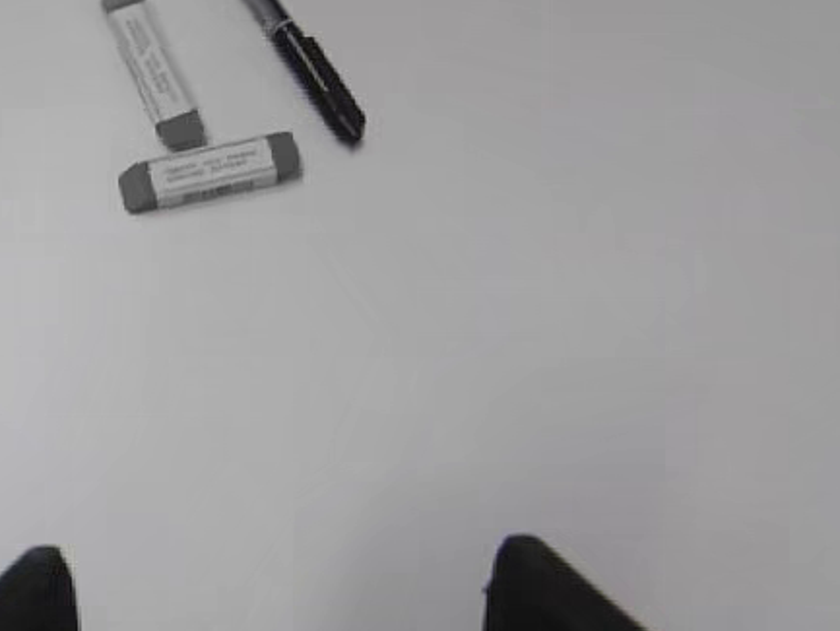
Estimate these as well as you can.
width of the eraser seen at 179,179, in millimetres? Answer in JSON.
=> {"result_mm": 17}
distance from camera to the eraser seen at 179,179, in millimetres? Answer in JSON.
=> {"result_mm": 336}
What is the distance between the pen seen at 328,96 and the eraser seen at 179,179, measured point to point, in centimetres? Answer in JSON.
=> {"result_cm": 6.4}
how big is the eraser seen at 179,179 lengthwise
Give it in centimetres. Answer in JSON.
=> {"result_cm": 6.5}
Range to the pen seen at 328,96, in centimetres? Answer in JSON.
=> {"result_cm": 34.8}
